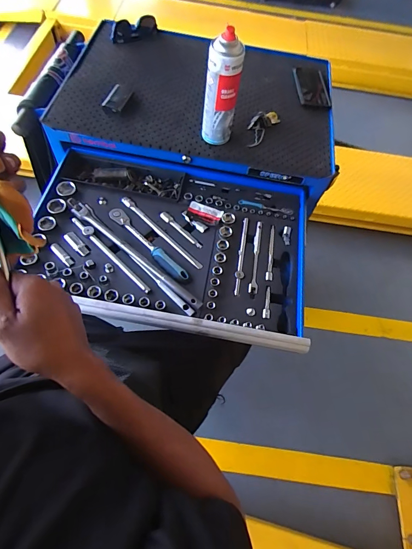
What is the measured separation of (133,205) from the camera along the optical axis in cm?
74.8

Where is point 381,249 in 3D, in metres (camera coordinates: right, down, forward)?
(0.968, -0.137, 1.785)

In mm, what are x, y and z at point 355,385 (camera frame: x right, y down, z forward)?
(691, 513, 1497)

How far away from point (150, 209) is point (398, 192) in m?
1.643

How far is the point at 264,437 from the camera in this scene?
136.1 centimetres

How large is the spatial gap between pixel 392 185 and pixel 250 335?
1.686 metres

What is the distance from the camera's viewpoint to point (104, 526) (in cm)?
20.5

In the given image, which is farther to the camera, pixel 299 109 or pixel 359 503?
pixel 359 503

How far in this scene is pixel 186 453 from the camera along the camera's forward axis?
362 millimetres

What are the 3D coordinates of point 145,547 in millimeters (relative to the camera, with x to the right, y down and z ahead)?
(-37, 169, 200)

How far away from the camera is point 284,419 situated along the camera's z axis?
1.402 m

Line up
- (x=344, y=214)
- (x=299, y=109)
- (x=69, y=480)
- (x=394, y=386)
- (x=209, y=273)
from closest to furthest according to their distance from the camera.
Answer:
(x=69, y=480) → (x=209, y=273) → (x=299, y=109) → (x=394, y=386) → (x=344, y=214)

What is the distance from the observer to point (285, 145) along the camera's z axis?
768mm

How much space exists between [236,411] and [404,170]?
5.386 feet

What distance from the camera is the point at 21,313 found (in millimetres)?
317

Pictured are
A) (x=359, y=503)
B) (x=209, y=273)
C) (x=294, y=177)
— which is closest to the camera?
(x=209, y=273)

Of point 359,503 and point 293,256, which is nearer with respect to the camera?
point 293,256

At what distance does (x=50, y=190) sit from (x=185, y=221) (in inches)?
12.46

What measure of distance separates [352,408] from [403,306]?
0.616 metres

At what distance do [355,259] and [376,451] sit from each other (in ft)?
2.991

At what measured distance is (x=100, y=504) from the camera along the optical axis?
8.79 inches

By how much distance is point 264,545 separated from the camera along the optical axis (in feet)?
3.566
